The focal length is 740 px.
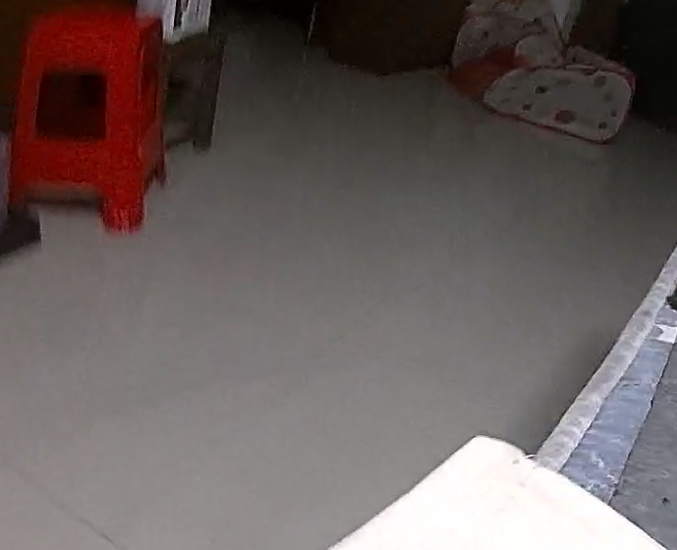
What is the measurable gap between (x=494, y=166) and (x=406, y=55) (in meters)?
1.368

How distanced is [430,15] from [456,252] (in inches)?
91.26

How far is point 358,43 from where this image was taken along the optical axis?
3.728 m

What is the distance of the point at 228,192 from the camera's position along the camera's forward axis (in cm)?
212.7

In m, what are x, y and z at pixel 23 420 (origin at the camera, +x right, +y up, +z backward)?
(-0.561, -0.230, -1.188)

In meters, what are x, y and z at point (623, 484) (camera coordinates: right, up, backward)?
(0.088, -0.063, -0.207)

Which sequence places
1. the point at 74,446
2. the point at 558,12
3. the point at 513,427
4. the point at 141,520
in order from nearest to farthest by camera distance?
the point at 141,520, the point at 74,446, the point at 513,427, the point at 558,12

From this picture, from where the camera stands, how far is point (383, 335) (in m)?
1.592

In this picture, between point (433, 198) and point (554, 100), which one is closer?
point (433, 198)

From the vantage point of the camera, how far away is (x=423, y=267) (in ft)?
6.251

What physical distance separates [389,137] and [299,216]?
91.7 cm

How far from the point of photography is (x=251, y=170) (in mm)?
2309

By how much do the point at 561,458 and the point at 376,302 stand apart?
149.8 centimetres

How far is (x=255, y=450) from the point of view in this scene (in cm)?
120.9

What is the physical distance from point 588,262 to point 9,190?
1646 mm

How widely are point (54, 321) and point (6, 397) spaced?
0.253 meters

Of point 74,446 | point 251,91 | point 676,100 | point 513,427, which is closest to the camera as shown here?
point 74,446

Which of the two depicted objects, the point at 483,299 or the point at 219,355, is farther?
the point at 483,299

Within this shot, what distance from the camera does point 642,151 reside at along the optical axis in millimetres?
3609

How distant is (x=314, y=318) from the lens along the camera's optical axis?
5.252 feet

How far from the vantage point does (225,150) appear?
2429 millimetres

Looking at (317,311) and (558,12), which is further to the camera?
(558,12)

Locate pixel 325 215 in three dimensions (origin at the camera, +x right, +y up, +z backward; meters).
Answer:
(-0.038, 0.171, -2.091)
